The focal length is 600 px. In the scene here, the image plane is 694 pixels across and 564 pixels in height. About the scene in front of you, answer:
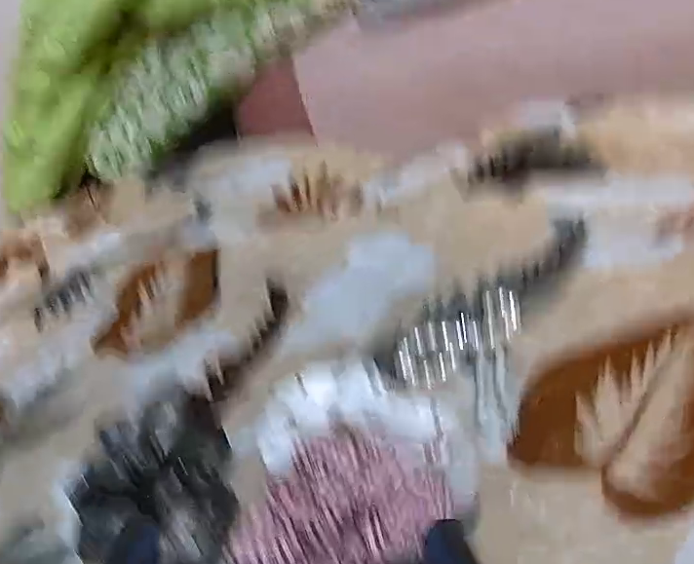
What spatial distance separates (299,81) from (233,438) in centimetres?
38.0

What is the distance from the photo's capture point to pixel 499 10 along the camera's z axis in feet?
1.678

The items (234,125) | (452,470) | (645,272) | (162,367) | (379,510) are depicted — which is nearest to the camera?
(379,510)

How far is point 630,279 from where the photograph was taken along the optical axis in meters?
0.341

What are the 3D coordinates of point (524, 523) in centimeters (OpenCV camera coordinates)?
(7.8, 9.9, 23.1)

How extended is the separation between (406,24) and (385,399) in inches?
16.66

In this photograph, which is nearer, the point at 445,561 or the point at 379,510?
the point at 445,561

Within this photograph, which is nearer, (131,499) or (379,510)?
(379,510)

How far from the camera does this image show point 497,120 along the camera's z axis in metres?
0.533

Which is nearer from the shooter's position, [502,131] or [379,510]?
[379,510]

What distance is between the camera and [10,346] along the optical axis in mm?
557

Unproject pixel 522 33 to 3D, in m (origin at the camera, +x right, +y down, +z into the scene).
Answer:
(0.166, -0.235, 0.510)

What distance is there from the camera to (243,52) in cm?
58.4

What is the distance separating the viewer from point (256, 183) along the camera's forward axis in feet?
1.876

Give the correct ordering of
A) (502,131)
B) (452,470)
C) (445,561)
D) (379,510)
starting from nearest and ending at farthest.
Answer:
(445,561)
(379,510)
(452,470)
(502,131)

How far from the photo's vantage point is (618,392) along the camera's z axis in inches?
11.03

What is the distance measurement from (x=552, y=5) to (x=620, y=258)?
28.1 centimetres

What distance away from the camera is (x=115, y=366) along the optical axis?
18.21 inches

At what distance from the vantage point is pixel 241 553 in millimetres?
219

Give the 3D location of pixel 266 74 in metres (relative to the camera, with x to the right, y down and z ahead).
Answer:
(-0.079, -0.219, 0.597)

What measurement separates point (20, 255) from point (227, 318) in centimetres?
41.7

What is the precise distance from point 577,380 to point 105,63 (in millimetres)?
662

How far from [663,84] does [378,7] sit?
0.277 metres
